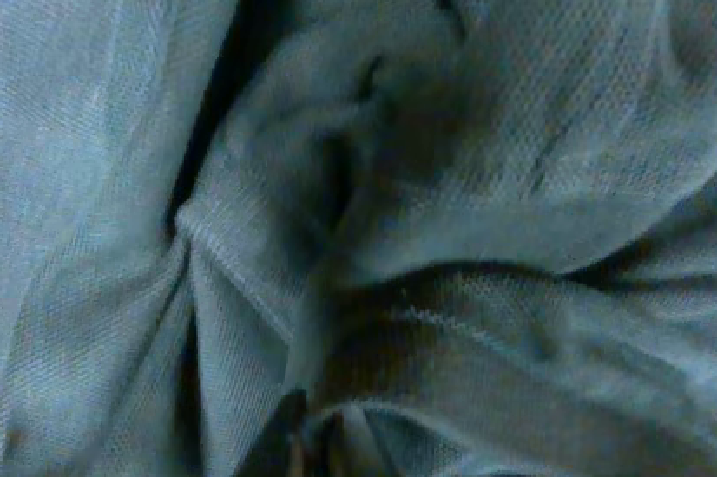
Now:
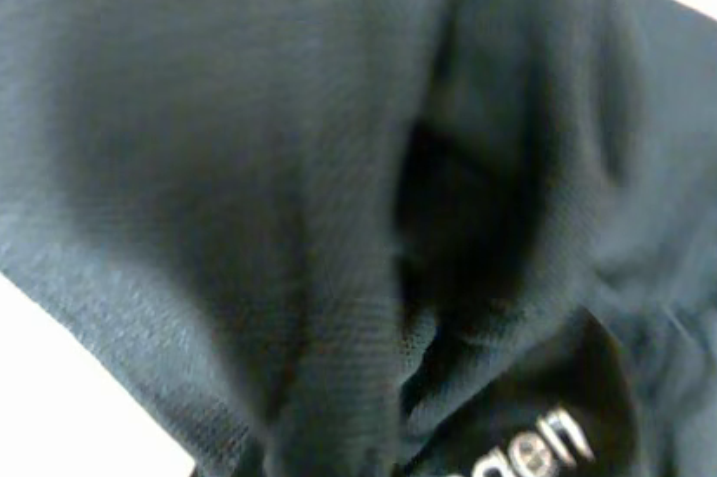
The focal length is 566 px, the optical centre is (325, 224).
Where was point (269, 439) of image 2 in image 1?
on the gripper
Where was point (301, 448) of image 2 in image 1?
on the gripper
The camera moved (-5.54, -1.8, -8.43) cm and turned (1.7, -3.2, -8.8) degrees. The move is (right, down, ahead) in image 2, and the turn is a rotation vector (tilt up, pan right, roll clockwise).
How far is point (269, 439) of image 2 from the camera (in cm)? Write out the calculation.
Same point in image 1: it moves with the camera, so can't triangulate
Depth ≈ 7.6 cm
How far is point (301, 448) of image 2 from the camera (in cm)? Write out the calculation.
Same point in image 1: it moves with the camera, so can't triangulate
Depth ≈ 7.5 cm
